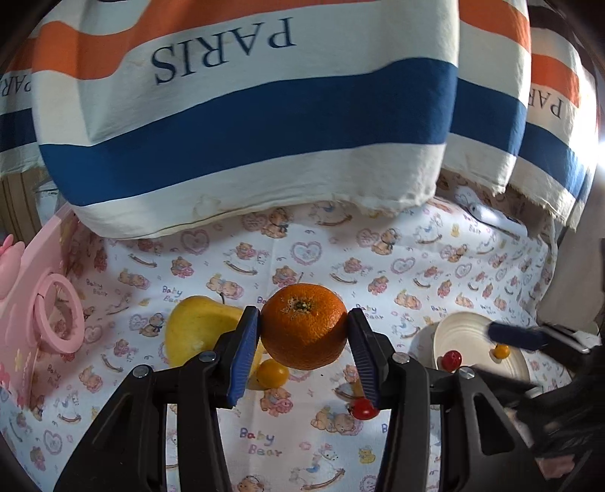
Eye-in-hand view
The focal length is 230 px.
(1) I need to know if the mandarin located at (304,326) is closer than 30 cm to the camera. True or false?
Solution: true
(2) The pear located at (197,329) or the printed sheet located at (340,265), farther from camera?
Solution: the printed sheet
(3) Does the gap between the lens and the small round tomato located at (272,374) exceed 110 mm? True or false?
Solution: true
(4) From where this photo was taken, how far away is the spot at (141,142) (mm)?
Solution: approximately 153 mm
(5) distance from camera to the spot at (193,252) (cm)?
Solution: approximately 25.4 cm
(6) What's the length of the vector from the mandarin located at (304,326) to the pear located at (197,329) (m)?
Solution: approximately 0.087 m
